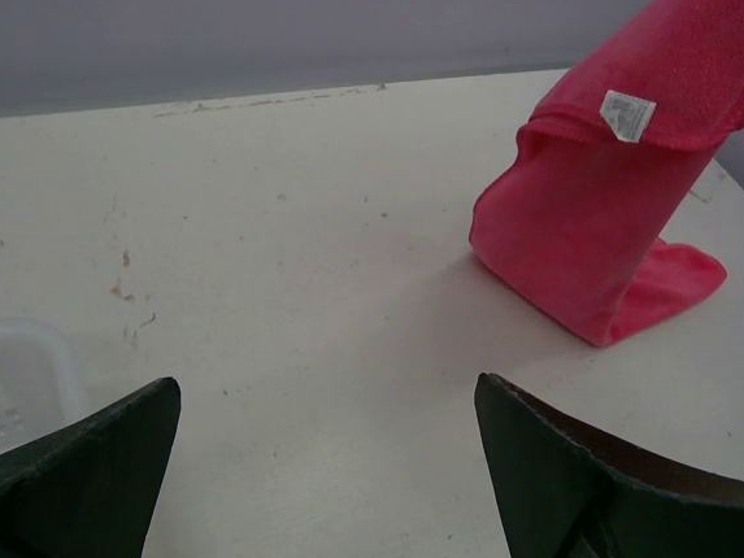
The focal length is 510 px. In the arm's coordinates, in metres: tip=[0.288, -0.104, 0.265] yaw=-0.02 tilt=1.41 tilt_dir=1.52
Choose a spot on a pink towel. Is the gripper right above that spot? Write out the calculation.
Pink towel: pixel (571, 235)
Going straight down, the gripper lands at: (278, 523)
Error right in the picture ≈ 0.209 m
Error up in the picture ≈ 0.197 m
Picture right, in the arm's axes = (cos(yaw), sin(yaw)) = (cos(-0.02), sin(-0.02)) = (1.000, -0.020)
Picture up, in the arm's axes = (-sin(yaw), cos(yaw)) = (0.020, 1.000)
Move = error right × picture right + error up × picture up = 0.209 × (1.000, -0.020) + 0.197 × (0.020, 1.000) = (0.213, 0.193) m
New position = tip + move = (0.288, -0.104) + (0.213, 0.193) = (0.501, 0.089) m
Distance to move = √(0.213² + 0.193²) = 0.287 m
Lined up (within 0.02 m)? 0.287 ≥ 0.02, so no
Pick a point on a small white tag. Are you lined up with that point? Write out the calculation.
Small white tag: pixel (626, 113)
Going straight down, the gripper lands at: (278, 523)
Error right in the picture ≈ 0.172 m
Error up in the picture ≈ 0.187 m
Picture right, in the arm's axes = (cos(yaw), sin(yaw)) = (cos(-0.02), sin(-0.02)) = (1.000, -0.020)
Picture up, in the arm's axes = (-sin(yaw), cos(yaw)) = (0.020, 1.000)
Move = error right × picture right + error up × picture up = 0.172 × (1.000, -0.020) + 0.187 × (0.020, 1.000) = (0.176, 0.184) m
New position = tip + move = (0.288, -0.104) + (0.176, 0.184) = (0.464, 0.080) m
Distance to move = √(0.176² + 0.184²) = 0.255 m
Lined up (within 0.02 m)? 0.255 ≥ 0.02, so no
